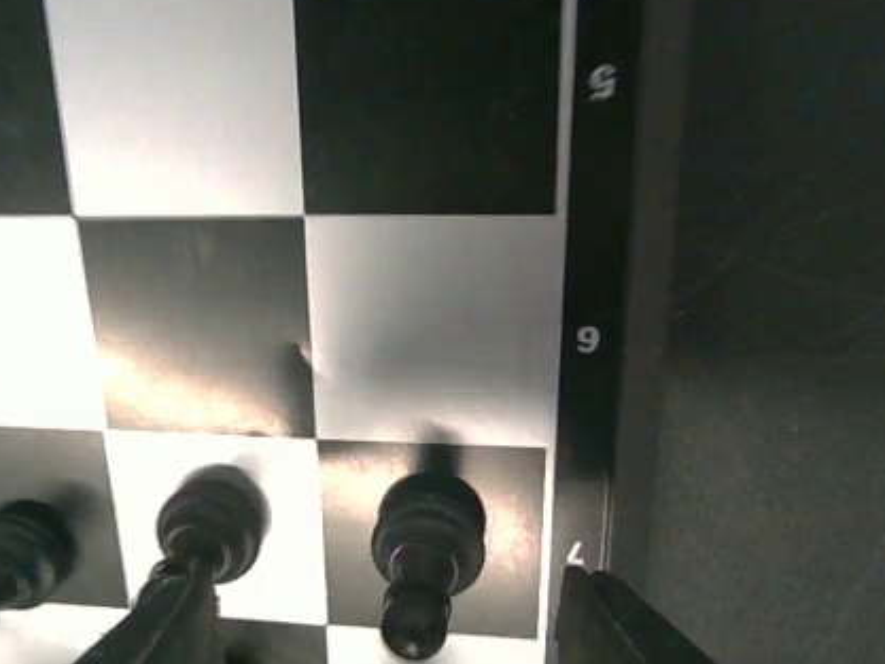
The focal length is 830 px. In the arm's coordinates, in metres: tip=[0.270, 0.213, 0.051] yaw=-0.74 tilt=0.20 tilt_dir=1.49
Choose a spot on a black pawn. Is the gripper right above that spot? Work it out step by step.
Black pawn: at (427, 548)
Where the gripper would land: (397, 572)
Offset right in the picture: about 0.003 m
Offset up in the picture: about -0.001 m
Picture right, in the arm's axes = (cos(yaw), sin(yaw)) = (cos(-0.74), sin(-0.74)) = (0.738, -0.674)
Picture up, in the arm's axes = (-sin(yaw), cos(yaw)) = (0.674, 0.738)
Move = offset right * picture right + offset up * picture up = 0.003 * (0.738, -0.674) + (-0.001) * (0.674, 0.738) = (0.002, -0.003) m
Target = tip + move = (0.270, 0.213) + (0.002, -0.003) = (0.272, 0.210) m
Distance to move = sqrt(0.002^2 + (-0.003)^2) = 0.004 m
Lined up (within 0.02 m)? 0.004 < 0.02, so yes
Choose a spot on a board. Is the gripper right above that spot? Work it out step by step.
Board: at (608, 240)
Where the gripper would land: (397, 572)
Offset right in the picture: about 0.024 m
Offset up in the picture: about 0.040 m
Picture right, in the arm's axes = (cos(yaw), sin(yaw)) = (cos(-0.74), sin(-0.74)) = (0.738, -0.674)
Picture up, in the arm's axes = (-sin(yaw), cos(yaw)) = (0.674, 0.738)
Move = offset right * picture right + offset up * picture up = 0.024 * (0.738, -0.674) + 0.040 * (0.674, 0.738) = (0.045, 0.013) m
Target = tip + move = (0.270, 0.213) + (0.045, 0.013) = (0.315, 0.226) m
Distance to move = sqrt(0.045^2 + 0.013^2) = 0.047 m
Lined up (within 0.02 m)? 0.047 >= 0.02, so no
